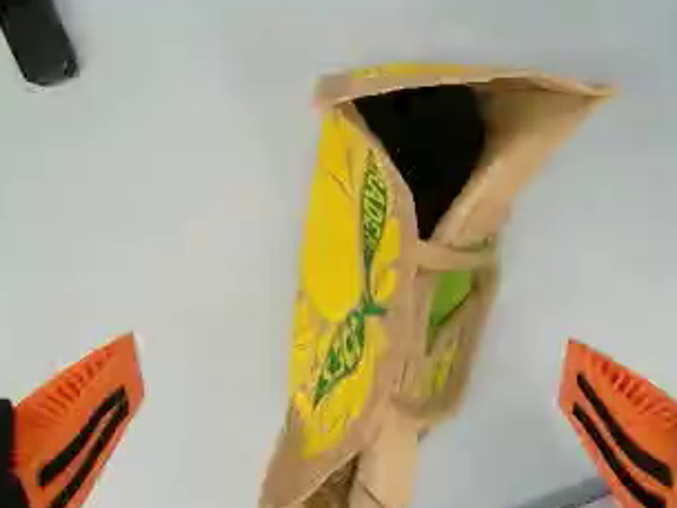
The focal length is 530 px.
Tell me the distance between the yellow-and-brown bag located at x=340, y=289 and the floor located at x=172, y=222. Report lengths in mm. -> 290
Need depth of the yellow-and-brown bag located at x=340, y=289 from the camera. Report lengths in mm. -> 565
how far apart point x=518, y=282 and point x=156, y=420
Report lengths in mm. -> 541
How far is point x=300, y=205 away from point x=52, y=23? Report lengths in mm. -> 392
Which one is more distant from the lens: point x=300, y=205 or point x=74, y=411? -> point x=300, y=205
